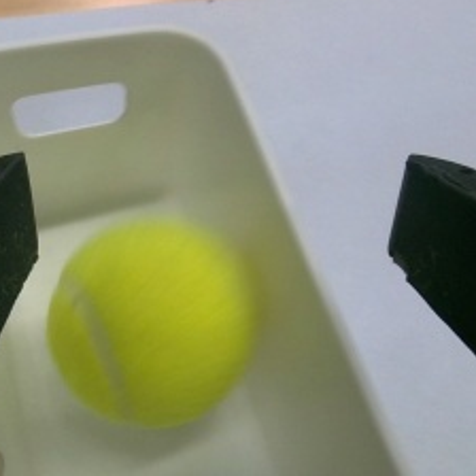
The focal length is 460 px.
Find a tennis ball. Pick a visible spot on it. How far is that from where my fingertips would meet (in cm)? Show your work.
Where the fingertips would meet: at (205, 201), depth ≈ 10.8 cm
Tennis ball: at (151, 317), depth ≈ 13.9 cm
Forward = object depth − fingertip depth = 13.9 − 10.8 = 3.1 cm
Right of the fingertips ≈ -1.5 cm
Down from the fingertips ≈ 3.4 cm
Total distance = √(forward² + right² + down²) = √(3.1² + (-1.5)² + 3.4²) = 4.8 cm
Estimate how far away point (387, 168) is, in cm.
25.4
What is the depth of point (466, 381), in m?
0.208
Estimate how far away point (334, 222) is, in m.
0.233
